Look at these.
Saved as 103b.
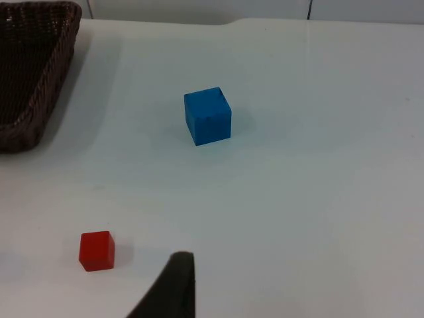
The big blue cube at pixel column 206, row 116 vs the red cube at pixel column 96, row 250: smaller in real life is the red cube.
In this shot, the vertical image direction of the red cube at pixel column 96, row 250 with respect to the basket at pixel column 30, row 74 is down.
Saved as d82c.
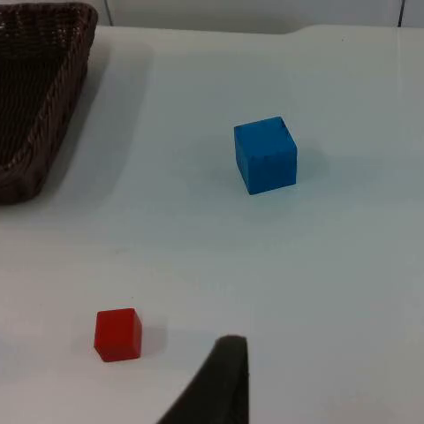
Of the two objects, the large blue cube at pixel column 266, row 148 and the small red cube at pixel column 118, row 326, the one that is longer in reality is the large blue cube.
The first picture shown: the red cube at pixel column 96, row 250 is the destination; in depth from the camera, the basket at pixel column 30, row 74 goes closer
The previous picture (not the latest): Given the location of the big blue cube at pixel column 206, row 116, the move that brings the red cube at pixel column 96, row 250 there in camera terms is 10.7 centimetres to the right, 14.6 centimetres up and 9.4 centimetres forward.
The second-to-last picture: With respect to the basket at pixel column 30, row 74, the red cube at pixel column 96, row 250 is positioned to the right in the frame.
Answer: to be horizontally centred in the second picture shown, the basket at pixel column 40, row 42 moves right.
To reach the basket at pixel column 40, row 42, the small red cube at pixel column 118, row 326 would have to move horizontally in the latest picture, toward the left.
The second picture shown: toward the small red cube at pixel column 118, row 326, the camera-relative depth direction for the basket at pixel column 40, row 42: closer
